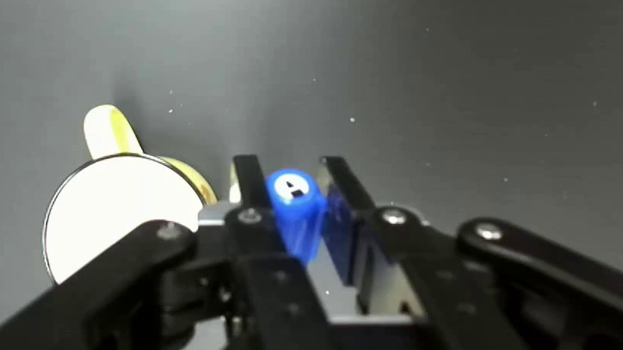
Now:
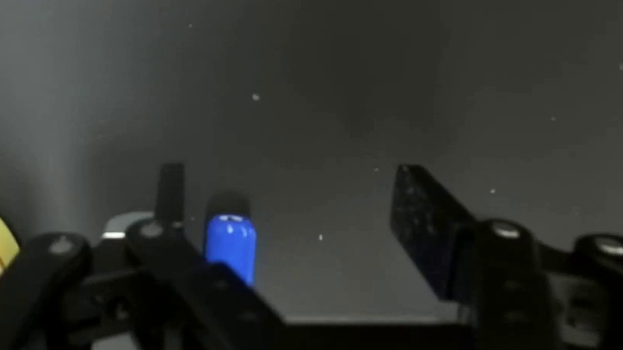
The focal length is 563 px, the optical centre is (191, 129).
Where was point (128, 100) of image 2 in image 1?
[277, 120]
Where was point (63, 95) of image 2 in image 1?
[241, 117]
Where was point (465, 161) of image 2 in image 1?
[487, 160]
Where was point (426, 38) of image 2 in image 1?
[460, 85]
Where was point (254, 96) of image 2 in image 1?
[351, 118]
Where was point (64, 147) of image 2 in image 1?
[241, 146]
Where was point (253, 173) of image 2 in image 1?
[350, 164]
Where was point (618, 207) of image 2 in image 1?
[598, 193]
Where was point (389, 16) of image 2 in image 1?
[435, 72]
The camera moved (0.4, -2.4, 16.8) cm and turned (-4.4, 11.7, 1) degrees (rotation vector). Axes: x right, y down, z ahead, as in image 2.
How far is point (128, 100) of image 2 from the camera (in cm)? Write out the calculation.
In image 1: (277, 120)
Lens distortion: small
Corrected for the turn = (277, 120) rotated by (4.4, -11.7, -1) degrees = (161, 76)
Disparity in x = 161 - 128 = 33 px
Pixels from centre = 161 - 191 = -30 px
Depth = (focal length × move right - pixels from centre × move ahead) / disparity = (563 × 0.4 - (-30) × 16.8) / 33 = (225.2 - (-504)) / 33 = 729.2 / 33 = 22.1 cm
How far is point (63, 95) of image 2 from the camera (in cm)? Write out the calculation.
In image 1: (241, 117)
Lens distortion: small
Corrected for the turn = (241, 117) rotated by (4.4, -11.7, -1) degrees = (125, 73)
Disparity in x = 125 - 63 = 62 px
Pixels from centre = 125 - 191 = -66 px
Depth = (focal length × move right - pixels from centre × move ahead) / disparity = (563 × 0.4 - (-66) × 16.8) / 62 = (225.2 - (-1108.8)) / 62 = 1334 / 62 = 21.5 cm
